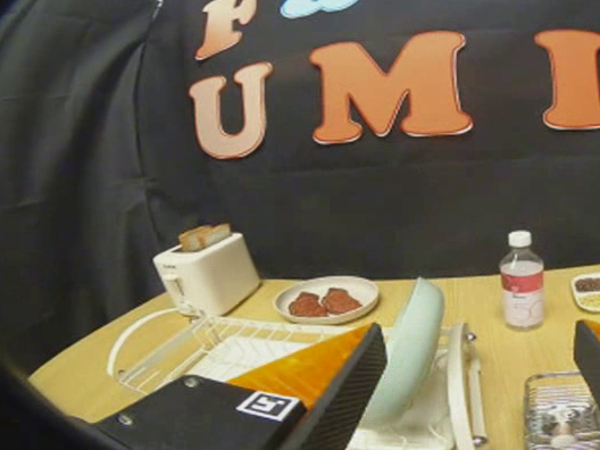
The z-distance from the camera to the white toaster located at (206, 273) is 69 centimeters.
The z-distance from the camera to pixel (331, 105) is 72 centimeters.
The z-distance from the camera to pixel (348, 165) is 74 centimeters.
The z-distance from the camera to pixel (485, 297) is 59 centimeters.
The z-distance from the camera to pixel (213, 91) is 85 centimeters.
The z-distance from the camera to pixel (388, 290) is 72 centimeters.
